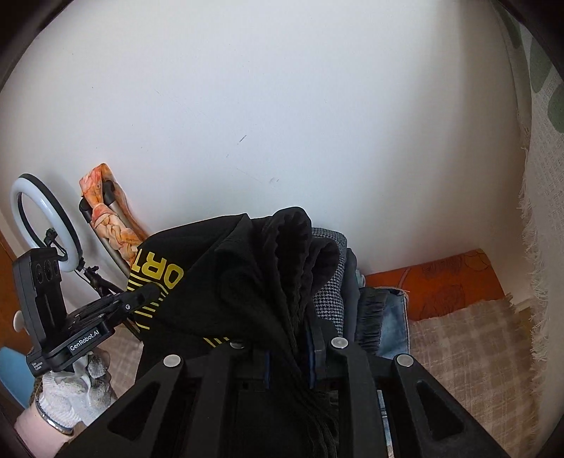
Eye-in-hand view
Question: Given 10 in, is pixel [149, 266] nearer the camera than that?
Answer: Yes

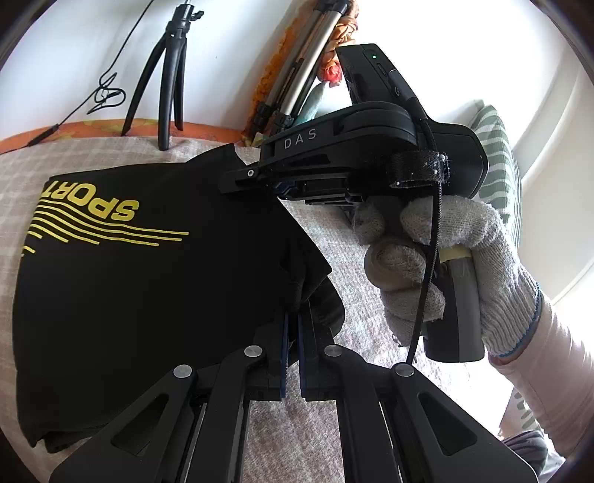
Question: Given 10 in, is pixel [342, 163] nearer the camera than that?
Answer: Yes

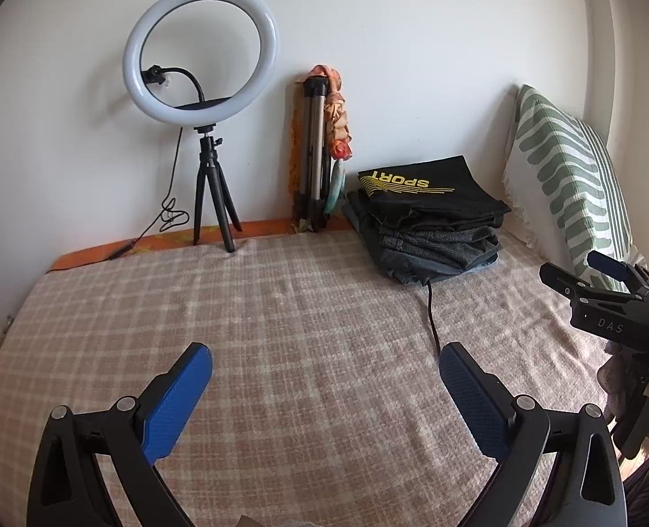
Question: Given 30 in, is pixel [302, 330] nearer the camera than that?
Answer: Yes

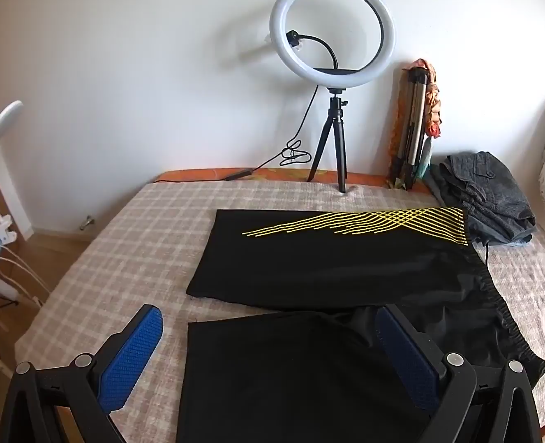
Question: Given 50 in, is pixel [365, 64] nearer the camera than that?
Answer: Yes

